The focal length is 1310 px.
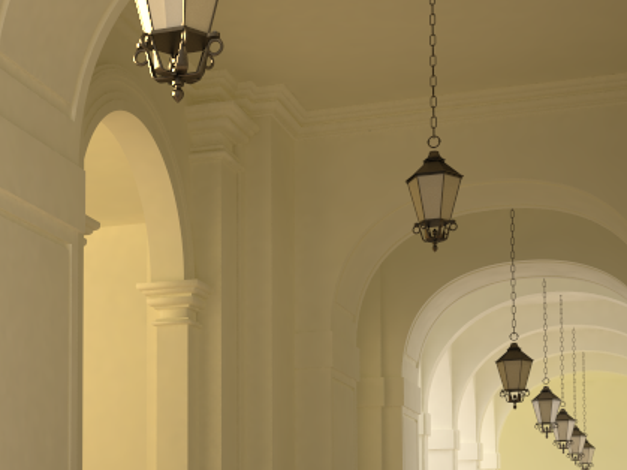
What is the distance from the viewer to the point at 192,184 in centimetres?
1450

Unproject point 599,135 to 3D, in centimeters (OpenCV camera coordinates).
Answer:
(310, -103, 1532)

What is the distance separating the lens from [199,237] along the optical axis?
47.0 feet

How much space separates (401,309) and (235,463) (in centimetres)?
640

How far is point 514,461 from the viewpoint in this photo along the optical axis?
134 feet

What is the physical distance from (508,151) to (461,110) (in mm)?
714

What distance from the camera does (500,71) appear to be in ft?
49.2

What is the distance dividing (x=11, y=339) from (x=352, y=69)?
777 centimetres

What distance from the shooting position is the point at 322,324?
15.6 metres

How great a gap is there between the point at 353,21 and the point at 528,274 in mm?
8282

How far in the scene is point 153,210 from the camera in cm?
1383

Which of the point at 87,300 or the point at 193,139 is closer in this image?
the point at 193,139

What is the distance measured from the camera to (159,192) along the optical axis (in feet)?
45.0

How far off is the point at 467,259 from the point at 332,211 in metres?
4.60

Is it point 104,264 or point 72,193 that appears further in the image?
point 104,264

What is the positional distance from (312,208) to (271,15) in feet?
10.7

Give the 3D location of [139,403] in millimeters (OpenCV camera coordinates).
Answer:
(-2762, 2659, 20774)

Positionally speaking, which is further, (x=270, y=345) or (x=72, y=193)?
(x=270, y=345)

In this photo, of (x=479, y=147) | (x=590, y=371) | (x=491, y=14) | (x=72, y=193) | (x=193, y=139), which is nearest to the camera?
(x=72, y=193)

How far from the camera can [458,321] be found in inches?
989

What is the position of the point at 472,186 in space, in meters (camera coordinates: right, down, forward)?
(1.80, -0.52, 15.77)

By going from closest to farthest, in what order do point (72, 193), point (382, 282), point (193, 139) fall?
point (72, 193), point (193, 139), point (382, 282)

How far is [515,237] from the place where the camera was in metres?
19.9
